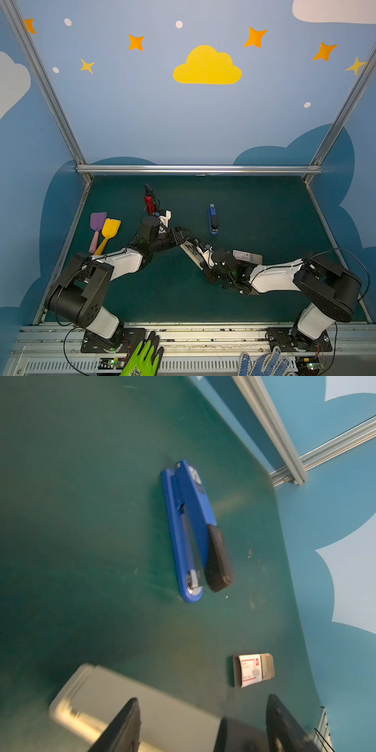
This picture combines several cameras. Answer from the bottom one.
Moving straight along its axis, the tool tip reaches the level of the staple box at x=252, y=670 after 16.5 cm.
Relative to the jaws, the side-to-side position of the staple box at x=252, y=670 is 7.5 cm right.
